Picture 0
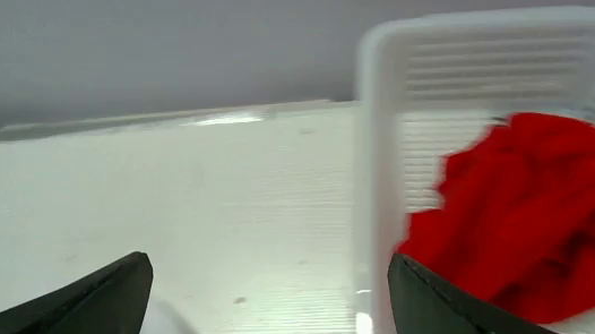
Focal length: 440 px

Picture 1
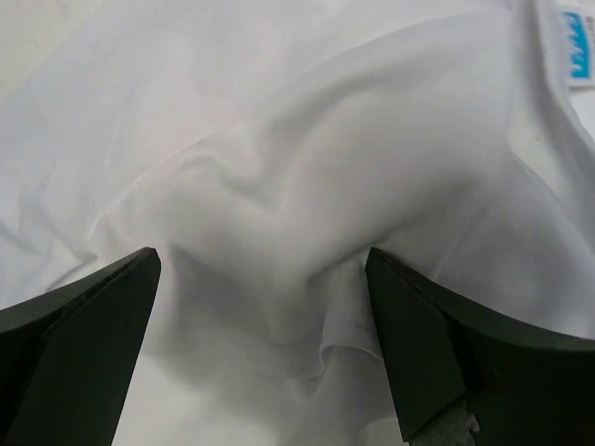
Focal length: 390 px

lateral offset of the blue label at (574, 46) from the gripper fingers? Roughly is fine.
right by 10 centimeters
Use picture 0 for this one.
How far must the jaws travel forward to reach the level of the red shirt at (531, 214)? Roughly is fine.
~13 centimeters
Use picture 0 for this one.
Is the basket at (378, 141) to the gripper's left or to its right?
right
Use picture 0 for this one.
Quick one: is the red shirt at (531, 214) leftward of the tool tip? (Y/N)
N
